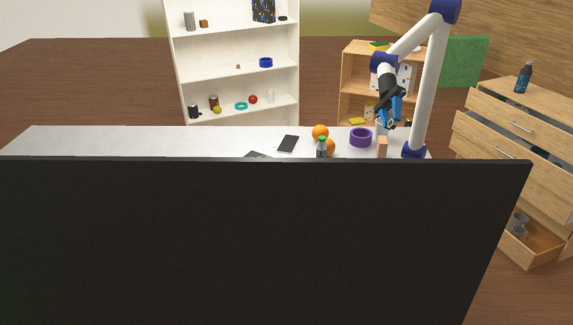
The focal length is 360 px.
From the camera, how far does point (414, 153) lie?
1315 millimetres

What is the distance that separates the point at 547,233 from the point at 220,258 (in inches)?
76.09

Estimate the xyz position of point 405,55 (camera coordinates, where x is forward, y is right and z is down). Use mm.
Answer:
(1093, 357, -323)

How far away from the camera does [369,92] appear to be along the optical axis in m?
2.510

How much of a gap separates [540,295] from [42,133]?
256.8 centimetres

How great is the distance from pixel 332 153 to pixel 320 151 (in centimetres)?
9.5

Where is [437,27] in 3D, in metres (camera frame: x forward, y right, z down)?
(1.067, 0.444, -0.397)

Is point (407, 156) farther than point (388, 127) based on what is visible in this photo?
Yes

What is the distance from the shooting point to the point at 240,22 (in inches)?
102.40

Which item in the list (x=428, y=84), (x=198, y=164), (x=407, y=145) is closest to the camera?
(x=198, y=164)

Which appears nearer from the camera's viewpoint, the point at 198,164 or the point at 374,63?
the point at 198,164

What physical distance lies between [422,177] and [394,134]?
0.809 metres

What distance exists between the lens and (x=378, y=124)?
1.578 m

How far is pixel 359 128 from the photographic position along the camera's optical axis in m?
1.631

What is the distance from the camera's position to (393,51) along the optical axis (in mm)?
1090

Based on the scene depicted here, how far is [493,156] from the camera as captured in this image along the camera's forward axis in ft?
6.842

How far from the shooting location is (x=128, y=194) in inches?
38.26
